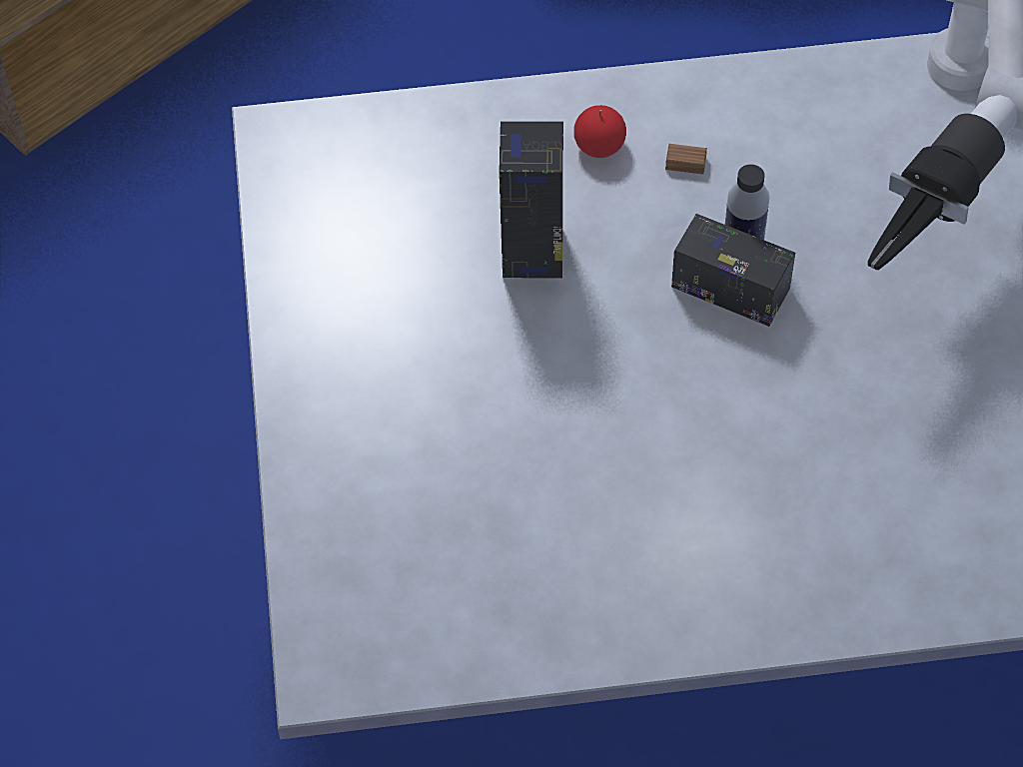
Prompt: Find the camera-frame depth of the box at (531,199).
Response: 8.2ft.

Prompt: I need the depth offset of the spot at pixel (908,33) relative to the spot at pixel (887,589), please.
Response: 4.3ft.

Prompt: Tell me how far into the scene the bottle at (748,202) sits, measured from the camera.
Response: 8.4ft.

